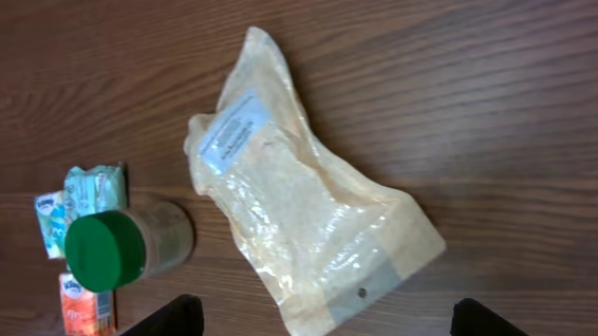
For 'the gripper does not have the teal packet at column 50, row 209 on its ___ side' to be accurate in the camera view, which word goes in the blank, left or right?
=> right
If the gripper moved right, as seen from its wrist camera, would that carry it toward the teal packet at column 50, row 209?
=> no
